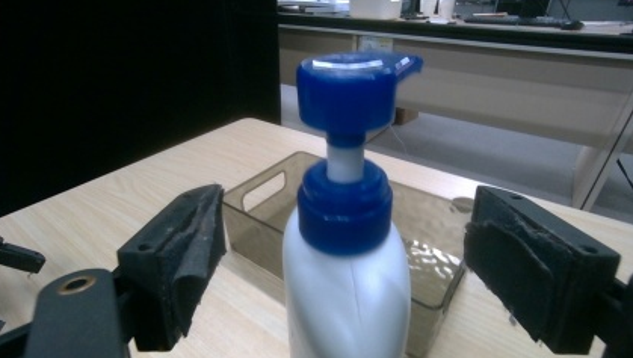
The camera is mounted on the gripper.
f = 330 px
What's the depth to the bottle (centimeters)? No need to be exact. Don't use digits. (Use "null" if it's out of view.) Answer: eleven centimetres
